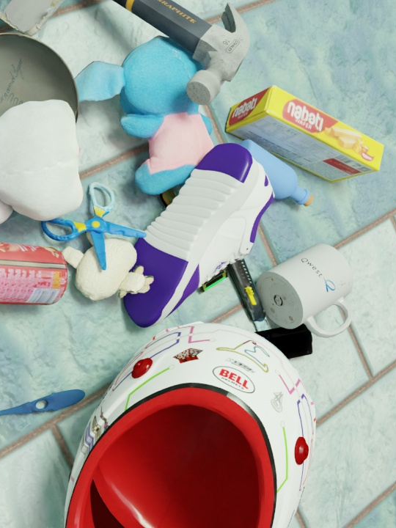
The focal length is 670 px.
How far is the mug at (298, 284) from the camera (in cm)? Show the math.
Edge pixels: (255, 283), (353, 283)
Real size parallel to the image plane ≈ 13.0 cm
Size in pixels = 353 − 255 = 98 px
Depth = focal length × real size ÷ size in pixels = 670 × 13.0 ÷ 98 = 88.9 cm
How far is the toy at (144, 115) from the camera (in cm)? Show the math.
Edge pixels: (94, 61), (178, 186)
Real size parallel to the image plane ≈ 18.5 cm
Size in pixels = √((178 − 94)² + (186 − 61)²) = 151 px
Depth = focal length × real size ÷ size in pixels = 670 × 18.5 ÷ 151 = 82.1 cm
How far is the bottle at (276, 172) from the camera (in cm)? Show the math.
Edge pixels: (239, 143), (311, 202)
Real size parallel to the image plane ≈ 12.7 cm
Size in pixels = √((311 − 239)² + (202 − 143)²) = 93 px
Depth = focal length × real size ÷ size in pixels = 670 × 12.7 ÷ 93 = 91.5 cm
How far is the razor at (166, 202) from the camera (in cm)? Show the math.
Edge pixels: (173, 188), (214, 284)
Real size parallel to the image plane ≈ 13.5 cm
Size in pixels = √((214 − 173)² + (284 − 188)²) = 104 px
Depth = focal length × real size ÷ size in pixels = 670 × 13.5 ÷ 104 = 87.0 cm
